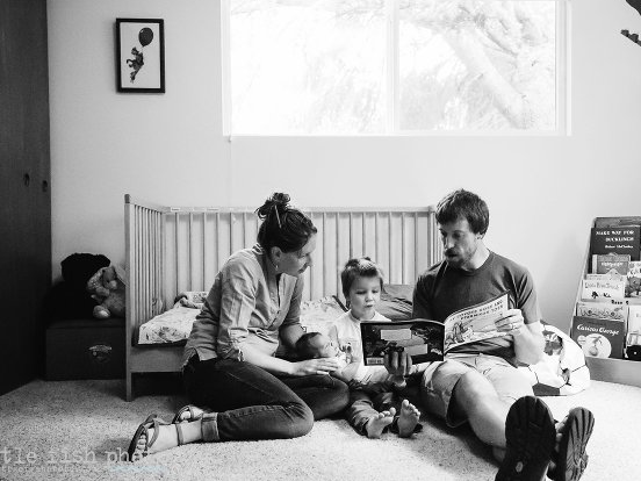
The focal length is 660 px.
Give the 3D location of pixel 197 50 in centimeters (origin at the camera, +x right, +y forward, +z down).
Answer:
(-60, 327, -93)

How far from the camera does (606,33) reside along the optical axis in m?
3.27

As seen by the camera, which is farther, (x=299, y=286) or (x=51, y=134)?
(x=51, y=134)

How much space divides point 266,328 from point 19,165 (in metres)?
1.47

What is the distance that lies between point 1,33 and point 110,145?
74cm

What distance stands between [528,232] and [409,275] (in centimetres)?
66

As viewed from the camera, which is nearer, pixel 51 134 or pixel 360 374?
pixel 360 374

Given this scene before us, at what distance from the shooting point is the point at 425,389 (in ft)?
6.38

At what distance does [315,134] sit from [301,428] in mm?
1822

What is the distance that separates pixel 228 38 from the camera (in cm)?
333

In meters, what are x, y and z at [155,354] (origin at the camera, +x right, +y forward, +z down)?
(-0.60, 2.45, 0.41)

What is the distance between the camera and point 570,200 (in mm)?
3304

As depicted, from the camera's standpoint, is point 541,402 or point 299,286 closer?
point 541,402

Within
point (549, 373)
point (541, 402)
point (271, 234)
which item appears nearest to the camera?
point (541, 402)

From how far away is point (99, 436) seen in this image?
1967 mm

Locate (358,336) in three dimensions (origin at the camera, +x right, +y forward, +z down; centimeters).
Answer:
(12, 213, 31)

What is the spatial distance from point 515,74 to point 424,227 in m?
0.94

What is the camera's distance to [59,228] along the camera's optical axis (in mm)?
3266

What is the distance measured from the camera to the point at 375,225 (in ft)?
10.6

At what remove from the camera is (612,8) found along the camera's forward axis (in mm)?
3261

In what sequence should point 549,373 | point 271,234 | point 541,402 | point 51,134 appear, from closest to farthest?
point 541,402 → point 271,234 → point 549,373 → point 51,134

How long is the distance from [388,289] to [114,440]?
137 cm

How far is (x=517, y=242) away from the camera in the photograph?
3.32 meters
